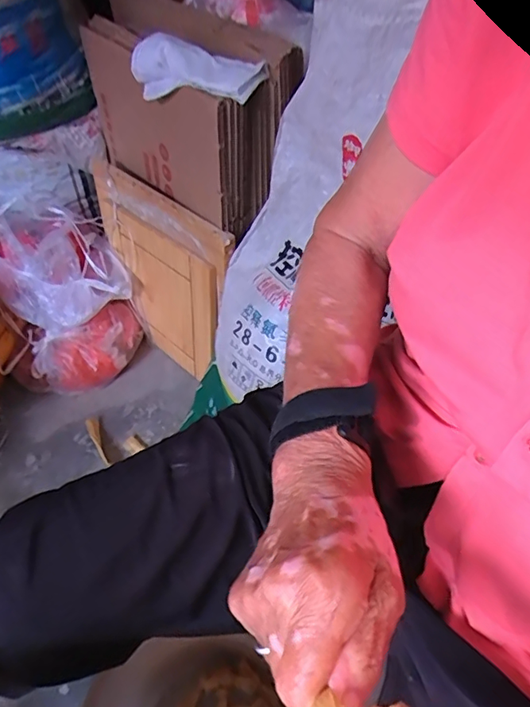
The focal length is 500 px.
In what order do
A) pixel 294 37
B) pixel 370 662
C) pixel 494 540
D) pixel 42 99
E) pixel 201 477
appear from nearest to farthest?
pixel 370 662 → pixel 494 540 → pixel 201 477 → pixel 294 37 → pixel 42 99

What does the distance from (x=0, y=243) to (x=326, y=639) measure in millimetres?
975

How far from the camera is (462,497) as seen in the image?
0.952 feet

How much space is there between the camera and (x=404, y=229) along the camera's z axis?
306 mm

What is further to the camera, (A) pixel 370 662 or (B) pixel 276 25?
(B) pixel 276 25

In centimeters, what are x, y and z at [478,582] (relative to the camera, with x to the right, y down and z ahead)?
(12.5, 13.4, 29.3)

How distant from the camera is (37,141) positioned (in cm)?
90.3

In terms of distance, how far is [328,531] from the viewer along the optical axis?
0.222 m

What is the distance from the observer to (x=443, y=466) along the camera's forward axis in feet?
0.989

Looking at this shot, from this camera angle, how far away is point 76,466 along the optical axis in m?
0.910

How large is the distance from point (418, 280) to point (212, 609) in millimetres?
277

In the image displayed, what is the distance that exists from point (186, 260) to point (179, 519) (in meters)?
0.576

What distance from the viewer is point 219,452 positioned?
0.360 meters

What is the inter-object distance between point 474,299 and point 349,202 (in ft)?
0.438

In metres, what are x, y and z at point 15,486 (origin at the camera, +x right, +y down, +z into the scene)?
(-0.441, 0.235, 0.885)

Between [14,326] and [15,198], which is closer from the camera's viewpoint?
[15,198]

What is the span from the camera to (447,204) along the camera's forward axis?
0.939 ft

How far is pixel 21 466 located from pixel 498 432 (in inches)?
34.36

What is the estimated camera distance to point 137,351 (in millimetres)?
1041

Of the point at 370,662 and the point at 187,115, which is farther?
the point at 187,115

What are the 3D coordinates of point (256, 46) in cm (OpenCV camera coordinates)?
(-1.2, -43.7, 71.0)

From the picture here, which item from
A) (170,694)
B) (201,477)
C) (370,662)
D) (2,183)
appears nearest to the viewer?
(370,662)

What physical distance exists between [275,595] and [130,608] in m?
0.179
